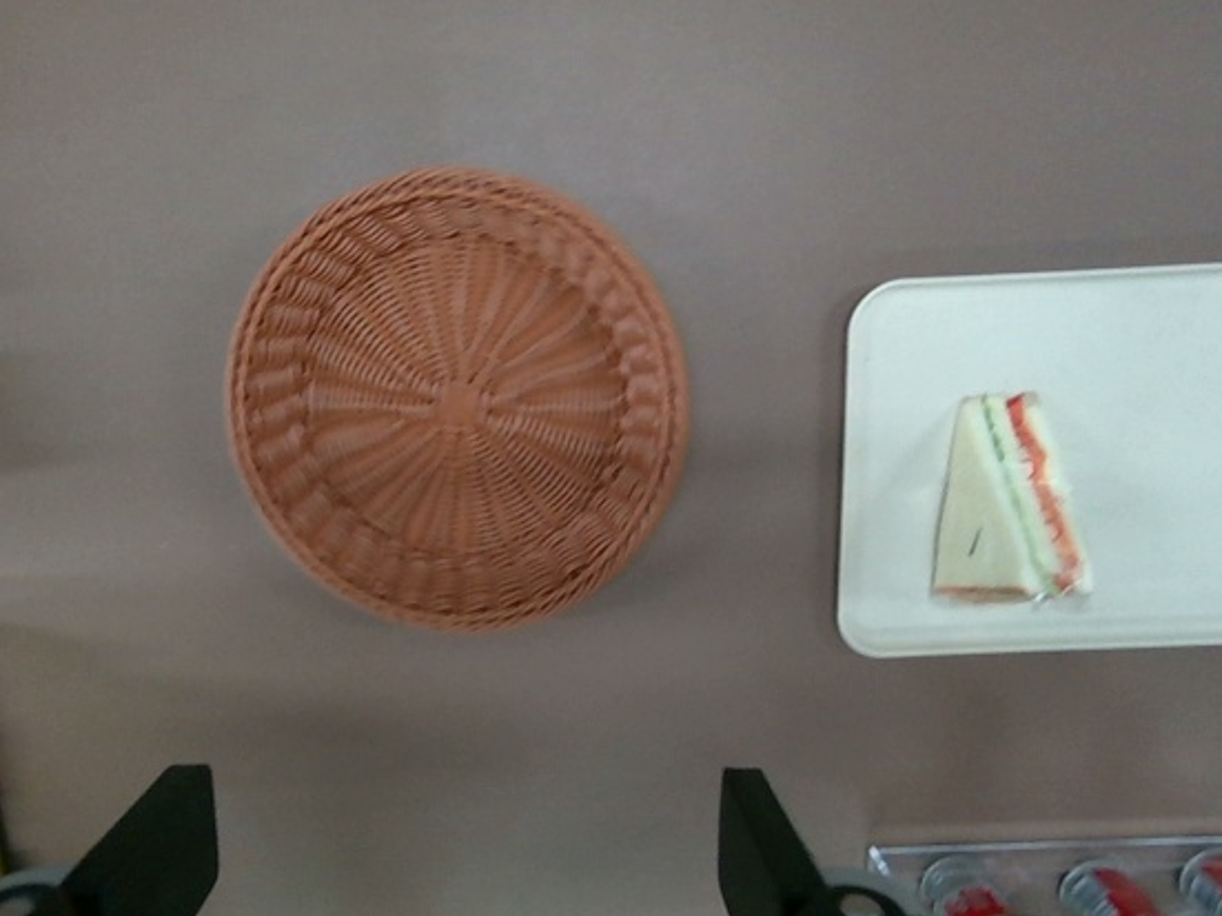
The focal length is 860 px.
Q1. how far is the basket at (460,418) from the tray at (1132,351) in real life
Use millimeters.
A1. Approx. 453 mm

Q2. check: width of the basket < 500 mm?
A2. Yes

